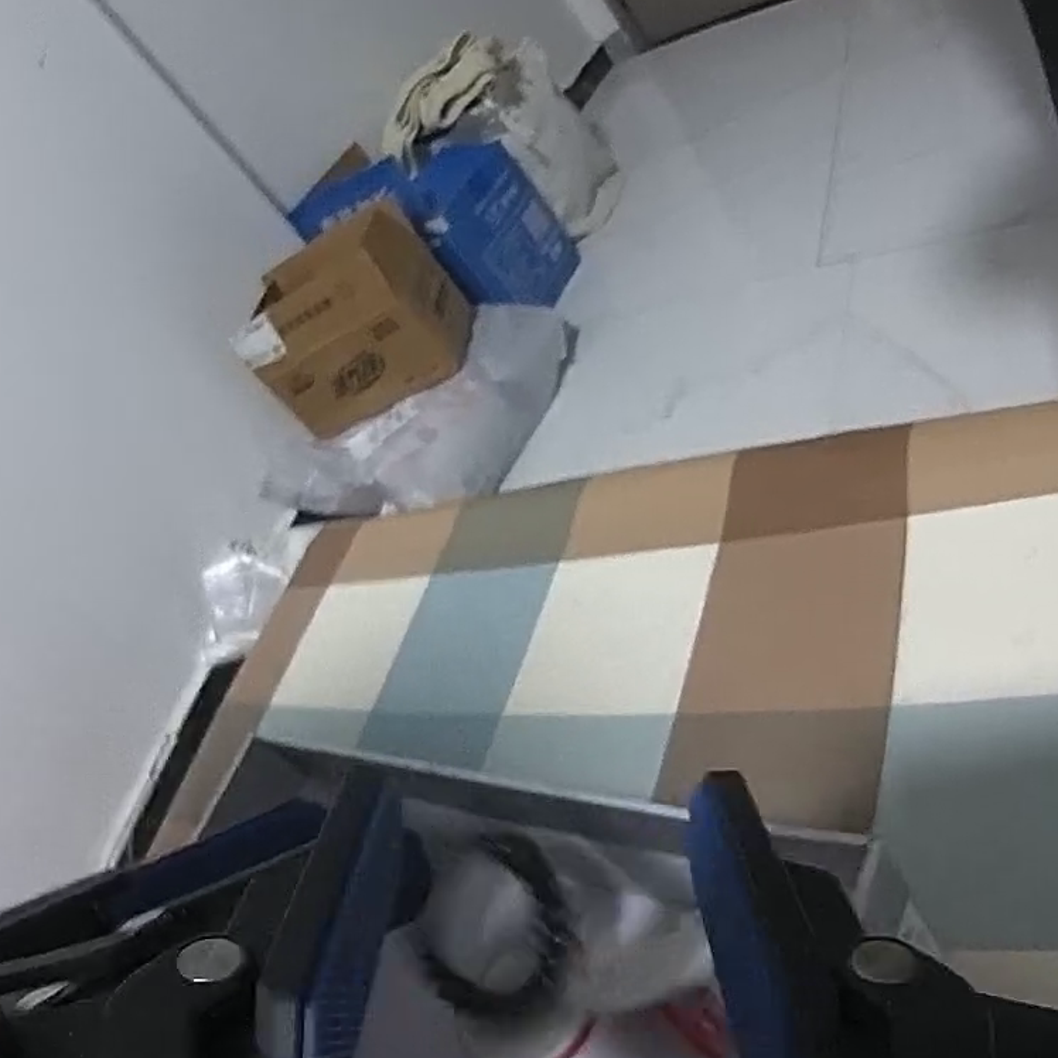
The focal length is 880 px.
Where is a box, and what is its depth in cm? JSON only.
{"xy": [361, 320], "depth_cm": 110.5}
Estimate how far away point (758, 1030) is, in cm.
6.8
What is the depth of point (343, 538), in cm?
41.1
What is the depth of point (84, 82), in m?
1.001
